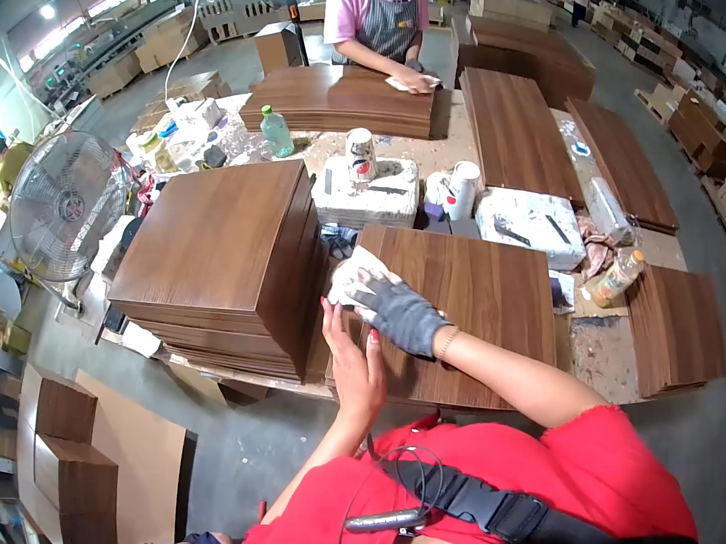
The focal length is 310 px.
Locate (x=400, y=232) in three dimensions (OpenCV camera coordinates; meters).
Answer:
(0.073, -0.078, 0.604)

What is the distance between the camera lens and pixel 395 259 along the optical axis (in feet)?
1.855

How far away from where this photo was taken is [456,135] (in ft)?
3.371

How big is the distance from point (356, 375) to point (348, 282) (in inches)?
7.31

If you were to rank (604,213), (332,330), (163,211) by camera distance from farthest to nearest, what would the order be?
(604,213) → (163,211) → (332,330)

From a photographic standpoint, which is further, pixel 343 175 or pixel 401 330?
pixel 343 175

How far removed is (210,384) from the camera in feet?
4.831

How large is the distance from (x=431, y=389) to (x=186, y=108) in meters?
1.538

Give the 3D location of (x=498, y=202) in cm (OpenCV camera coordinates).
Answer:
(34.5, -18.3, 73.4)

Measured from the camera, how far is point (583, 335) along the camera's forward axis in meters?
0.639

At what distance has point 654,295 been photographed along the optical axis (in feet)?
1.696

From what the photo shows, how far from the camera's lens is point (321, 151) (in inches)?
40.89

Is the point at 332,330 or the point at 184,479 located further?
the point at 184,479

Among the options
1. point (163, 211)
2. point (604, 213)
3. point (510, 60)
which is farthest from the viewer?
point (510, 60)

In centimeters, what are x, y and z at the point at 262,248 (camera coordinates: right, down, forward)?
(-14.7, -3.5, 43.8)

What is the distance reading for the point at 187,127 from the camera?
1.194 m

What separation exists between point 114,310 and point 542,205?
1305mm

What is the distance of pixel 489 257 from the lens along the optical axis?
55.3 centimetres

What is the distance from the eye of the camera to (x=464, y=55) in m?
1.707

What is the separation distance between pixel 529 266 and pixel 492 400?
269mm

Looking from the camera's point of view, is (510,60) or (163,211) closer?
(163,211)

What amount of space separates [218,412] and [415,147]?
1612 mm

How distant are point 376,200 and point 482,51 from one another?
6.089ft
